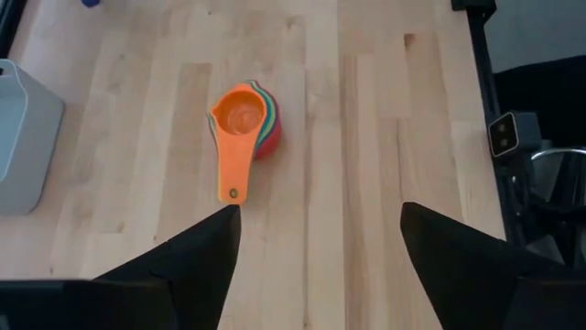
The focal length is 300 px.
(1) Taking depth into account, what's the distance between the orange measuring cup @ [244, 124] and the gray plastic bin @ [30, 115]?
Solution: It comes to 29.1 centimetres.
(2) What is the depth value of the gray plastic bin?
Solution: About 38.4 centimetres from the camera.
